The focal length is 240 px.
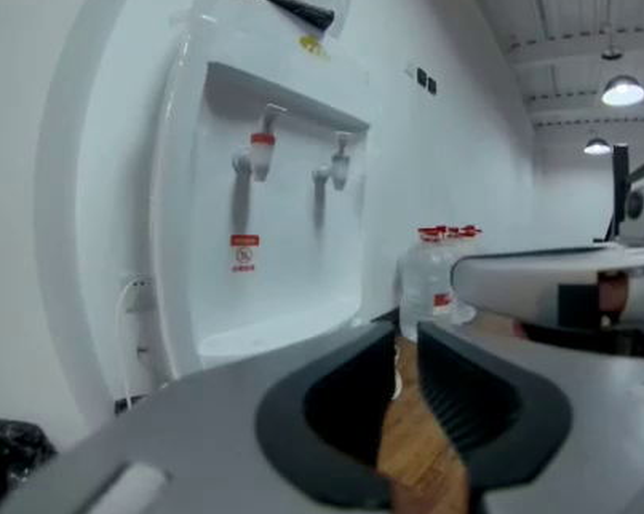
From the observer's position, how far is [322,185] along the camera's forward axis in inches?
13.16

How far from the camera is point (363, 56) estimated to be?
2.487 ft

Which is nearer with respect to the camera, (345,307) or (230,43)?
(230,43)

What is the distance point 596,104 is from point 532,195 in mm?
1930

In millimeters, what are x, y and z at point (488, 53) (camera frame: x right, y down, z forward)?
(1542, -1985, 1430)

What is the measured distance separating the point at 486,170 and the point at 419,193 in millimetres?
1064

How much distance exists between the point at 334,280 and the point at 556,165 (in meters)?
4.790

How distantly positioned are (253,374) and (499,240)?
8.382 feet

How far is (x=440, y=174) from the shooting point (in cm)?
118.5

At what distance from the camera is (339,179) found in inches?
11.71

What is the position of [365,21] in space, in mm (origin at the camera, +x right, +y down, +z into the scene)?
(122, -990, 713)

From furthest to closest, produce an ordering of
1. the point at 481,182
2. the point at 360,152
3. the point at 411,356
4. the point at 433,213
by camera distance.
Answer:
the point at 481,182 → the point at 433,213 → the point at 411,356 → the point at 360,152

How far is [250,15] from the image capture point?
0.183 m

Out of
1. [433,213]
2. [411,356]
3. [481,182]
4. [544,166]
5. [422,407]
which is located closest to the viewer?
[422,407]

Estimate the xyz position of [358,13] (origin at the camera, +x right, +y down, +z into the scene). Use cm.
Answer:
(8.8, -100.5, 68.6)

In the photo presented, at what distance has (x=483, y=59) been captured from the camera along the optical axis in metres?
1.376

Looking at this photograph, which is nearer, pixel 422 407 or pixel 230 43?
pixel 230 43

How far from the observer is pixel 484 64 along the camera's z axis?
1.400m

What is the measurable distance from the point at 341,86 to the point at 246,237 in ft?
0.755

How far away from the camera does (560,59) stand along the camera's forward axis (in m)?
1.245

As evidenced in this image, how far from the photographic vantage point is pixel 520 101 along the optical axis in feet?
7.260

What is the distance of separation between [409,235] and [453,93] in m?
1.039
